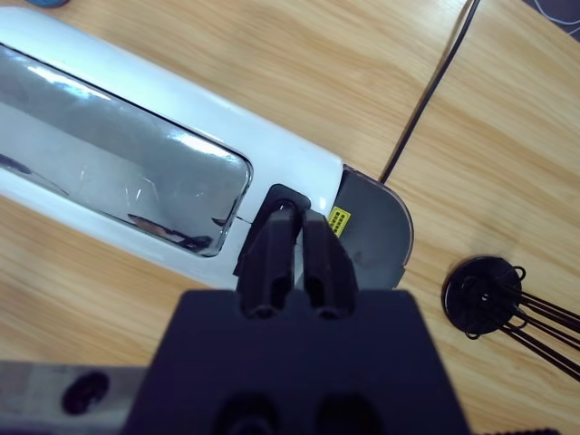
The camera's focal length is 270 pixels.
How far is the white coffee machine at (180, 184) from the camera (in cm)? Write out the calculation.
True span ≈ 8.5 cm
Edges: (147, 259), (220, 98)
Apparent span = sqrt((220 - 147)^2 + (259 - 98)^2) = 177 px
Distance = focal length * true span / apparent span = 270 * 8.5 / 177 = 13.0 cm
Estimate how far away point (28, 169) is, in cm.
11.6
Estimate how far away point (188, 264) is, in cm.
12.5
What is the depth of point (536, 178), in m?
0.352
